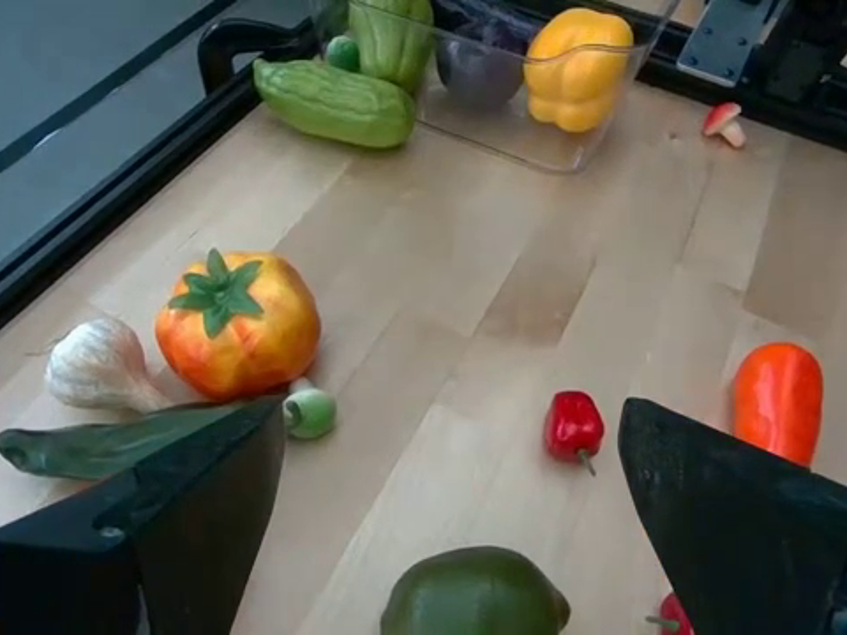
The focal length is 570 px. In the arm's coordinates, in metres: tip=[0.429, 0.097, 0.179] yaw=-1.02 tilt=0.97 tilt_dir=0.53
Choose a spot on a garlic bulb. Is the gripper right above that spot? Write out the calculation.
Garlic bulb: pixel (96, 376)
Going straight down, the gripper lands at: (419, 584)
Offset right in the image ~ -0.159 m
Offset up in the image ~ 0.093 m
Image right, in the arm's axes = (cos(yaw), sin(yaw)) = (cos(-1.02), sin(-1.02)) = (0.523, -0.852)
Image up, in the arm's axes = (-sin(yaw), cos(yaw)) = (0.852, 0.523)
Move = offset right * image right + offset up * image up = -0.159 * (0.523, -0.852) + 0.093 * (0.852, 0.523) = (-0.004, 0.184) m
New position = tip + move = (0.429, 0.097) + (-0.004, 0.184) = (0.425, 0.281) m
Length of the move = sqrt((-0.004)**2 + 0.184**2) = 0.184 m
Lined up (within 0.02 m)? 0.184 >= 0.02, so no
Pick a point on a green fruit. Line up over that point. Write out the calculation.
Green fruit: pixel (473, 591)
Going straight down, the gripper lands at: (419, 584)
Offset right in the image ~ 0.021 m
Offset up in the image ~ -0.005 m
Image right, in the arm's axes = (cos(yaw), sin(yaw)) = (cos(-1.02), sin(-1.02)) = (0.523, -0.852)
Image up, in the arm's axes = (-sin(yaw), cos(yaw)) = (0.852, 0.523)
Move = offset right * image right + offset up * image up = 0.021 * (0.523, -0.852) + (-0.005) * (0.852, 0.523) = (0.007, -0.021) m
New position = tip + move = (0.429, 0.097) + (0.007, -0.021) = (0.436, 0.076) m
Length of the move = sqrt(0.007**2 + (-0.021)**2) = 0.022 m
Lined up before the move (within 0.02 m)? 0.022 >= 0.02, so no
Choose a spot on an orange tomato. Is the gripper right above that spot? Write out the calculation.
Orange tomato: pixel (237, 328)
Going straight down, the gripper lands at: (419, 584)
Offset right in the image ~ -0.087 m
Offset up in the image ~ 0.106 m
Image right, in the arm's axes = (cos(yaw), sin(yaw)) = (cos(-1.02), sin(-1.02)) = (0.523, -0.852)
Image up, in the arm's axes = (-sin(yaw), cos(yaw)) = (0.852, 0.523)
Move = offset right * image right + offset up * image up = -0.087 * (0.523, -0.852) + 0.106 * (0.852, 0.523) = (0.045, 0.130) m
New position = tip + move = (0.429, 0.097) + (0.045, 0.130) = (0.474, 0.227) m
Length of the move = sqrt(0.045**2 + 0.130**2) = 0.138 m
Lined up (within 0.02 m)? 0.138 >= 0.02, so no
